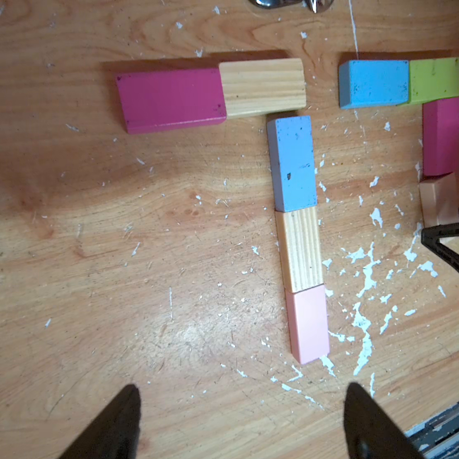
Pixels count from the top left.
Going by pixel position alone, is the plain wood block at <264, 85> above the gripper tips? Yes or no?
yes

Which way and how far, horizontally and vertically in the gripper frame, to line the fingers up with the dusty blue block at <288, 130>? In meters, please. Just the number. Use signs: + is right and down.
[+0.032, -0.065]

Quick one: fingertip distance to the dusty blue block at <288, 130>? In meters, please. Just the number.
0.159

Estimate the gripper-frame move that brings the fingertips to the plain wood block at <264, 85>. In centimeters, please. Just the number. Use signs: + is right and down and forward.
[+1.4, -9.0, +14.2]

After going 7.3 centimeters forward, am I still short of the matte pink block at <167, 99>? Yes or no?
yes

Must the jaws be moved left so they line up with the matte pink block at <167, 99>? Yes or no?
yes

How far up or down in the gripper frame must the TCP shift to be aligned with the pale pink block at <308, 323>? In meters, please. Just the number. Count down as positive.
+0.070

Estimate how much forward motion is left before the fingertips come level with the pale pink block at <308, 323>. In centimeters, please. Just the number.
11.1

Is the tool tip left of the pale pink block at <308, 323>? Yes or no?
yes

